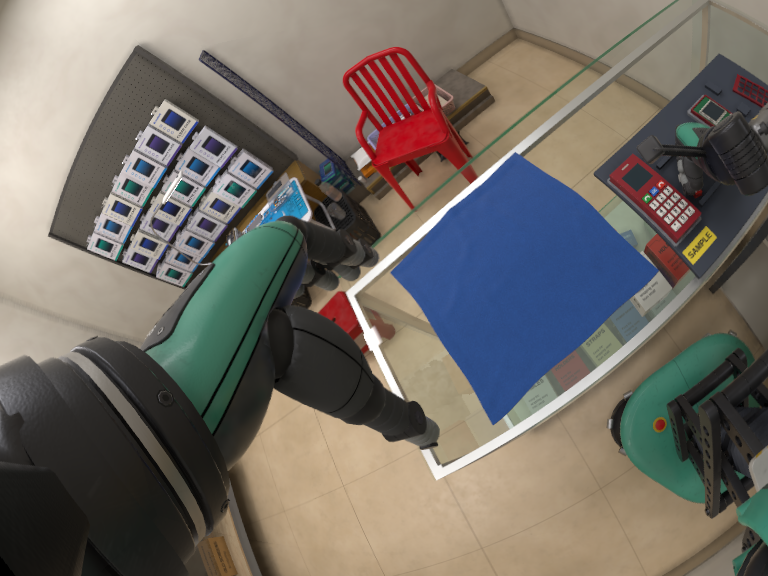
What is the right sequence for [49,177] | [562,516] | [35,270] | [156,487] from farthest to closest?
[35,270], [49,177], [562,516], [156,487]

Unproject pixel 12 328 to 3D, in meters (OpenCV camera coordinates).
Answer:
(-2.813, 0.307, 1.396)

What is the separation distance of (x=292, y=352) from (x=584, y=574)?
5.056 ft

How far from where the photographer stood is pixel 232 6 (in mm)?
1119

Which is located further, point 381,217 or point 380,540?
point 381,217

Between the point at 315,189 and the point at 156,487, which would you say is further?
the point at 315,189

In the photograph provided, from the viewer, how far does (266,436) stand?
1959 mm

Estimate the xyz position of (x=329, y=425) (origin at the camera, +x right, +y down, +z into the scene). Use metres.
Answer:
(-0.297, 0.749, 1.710)

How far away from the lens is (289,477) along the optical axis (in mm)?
1753

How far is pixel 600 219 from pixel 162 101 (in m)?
1.925

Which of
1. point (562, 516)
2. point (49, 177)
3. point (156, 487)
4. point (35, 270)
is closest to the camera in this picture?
point (156, 487)

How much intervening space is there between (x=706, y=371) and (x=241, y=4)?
2.403 m

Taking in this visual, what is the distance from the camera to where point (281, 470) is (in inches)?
71.00

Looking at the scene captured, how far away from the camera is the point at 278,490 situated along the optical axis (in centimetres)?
176.9

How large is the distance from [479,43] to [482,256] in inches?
81.73

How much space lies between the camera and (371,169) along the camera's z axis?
1.900m

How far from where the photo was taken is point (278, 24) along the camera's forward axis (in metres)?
1.296

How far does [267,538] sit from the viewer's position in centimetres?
169.8

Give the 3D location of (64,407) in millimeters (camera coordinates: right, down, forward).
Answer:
(-54, 20, 36)

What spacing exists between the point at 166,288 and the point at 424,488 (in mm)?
2276

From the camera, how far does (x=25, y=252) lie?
1357 millimetres

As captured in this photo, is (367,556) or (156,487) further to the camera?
(367,556)

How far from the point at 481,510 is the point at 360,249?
1408 mm
